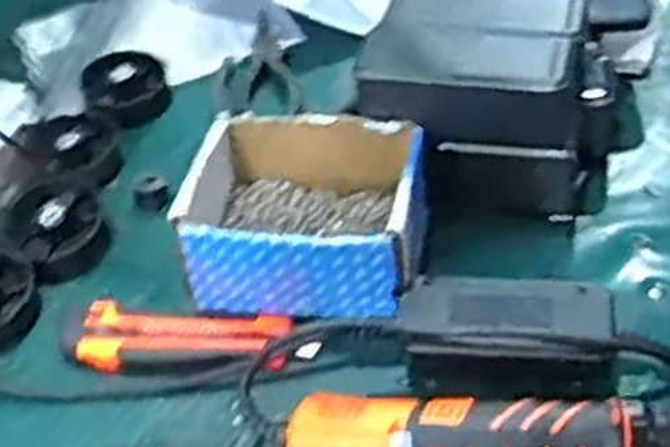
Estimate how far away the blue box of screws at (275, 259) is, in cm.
66.3
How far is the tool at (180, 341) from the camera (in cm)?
64.6
